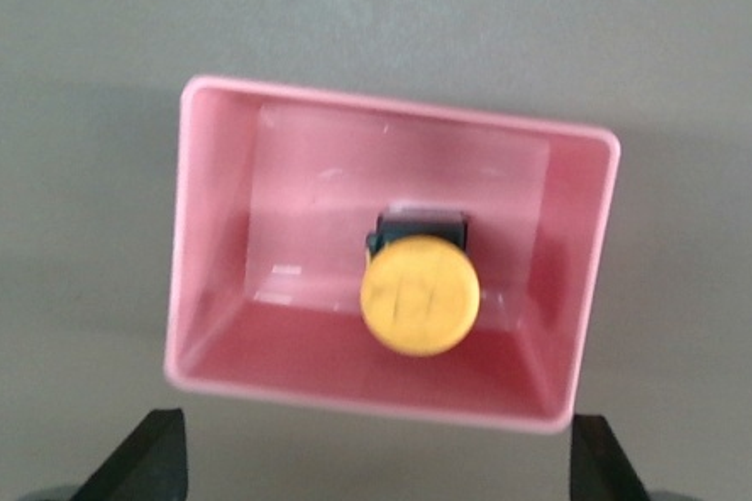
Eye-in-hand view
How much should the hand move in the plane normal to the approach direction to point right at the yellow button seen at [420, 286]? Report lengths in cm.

Right: 0.9 cm and up: 2.4 cm.

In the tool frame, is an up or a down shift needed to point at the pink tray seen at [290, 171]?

Up.

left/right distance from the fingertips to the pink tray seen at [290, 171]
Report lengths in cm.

Left: 4.7 cm.

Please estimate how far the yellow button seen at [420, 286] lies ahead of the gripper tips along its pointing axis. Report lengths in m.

~0.050 m.

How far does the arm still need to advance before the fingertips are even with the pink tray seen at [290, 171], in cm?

~12.7 cm.

